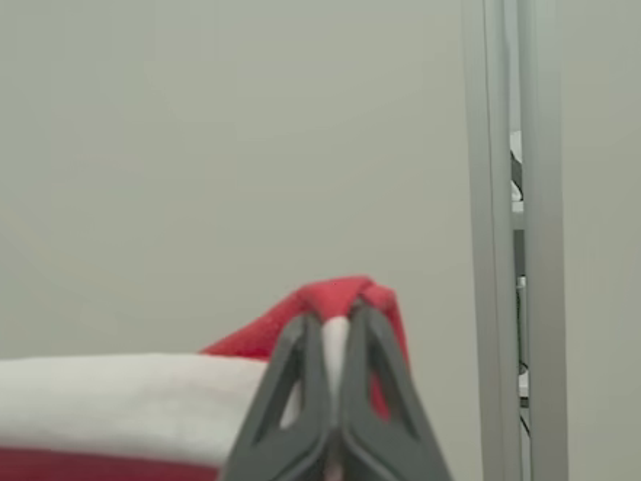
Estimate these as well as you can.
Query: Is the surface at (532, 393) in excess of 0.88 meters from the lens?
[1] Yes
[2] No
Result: 2
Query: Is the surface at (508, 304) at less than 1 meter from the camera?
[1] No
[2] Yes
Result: 2
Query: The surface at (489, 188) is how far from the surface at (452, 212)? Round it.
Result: 0.04 meters
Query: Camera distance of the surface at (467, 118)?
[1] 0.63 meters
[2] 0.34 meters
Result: 1
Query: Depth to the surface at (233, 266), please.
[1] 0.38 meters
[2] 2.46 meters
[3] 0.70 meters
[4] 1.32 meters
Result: 3
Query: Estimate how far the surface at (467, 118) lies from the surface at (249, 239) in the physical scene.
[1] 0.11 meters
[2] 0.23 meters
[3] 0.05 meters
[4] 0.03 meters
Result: 2
